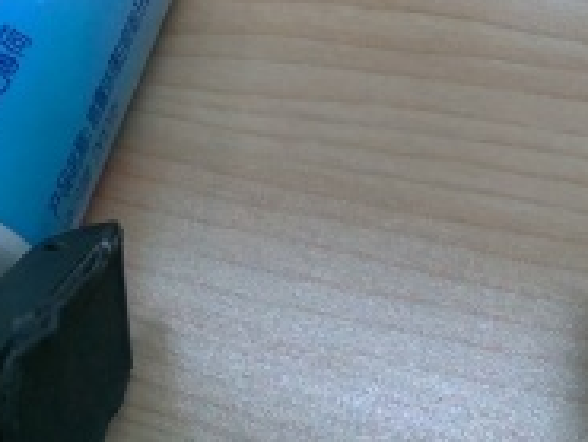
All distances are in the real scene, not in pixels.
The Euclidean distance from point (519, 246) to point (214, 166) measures 55 mm.
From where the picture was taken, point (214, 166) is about 124 mm away.
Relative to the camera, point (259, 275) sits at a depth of 114 mm.
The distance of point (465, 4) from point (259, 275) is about 73 mm.
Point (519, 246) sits 115 mm from the camera.
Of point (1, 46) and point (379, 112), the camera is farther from point (379, 112).
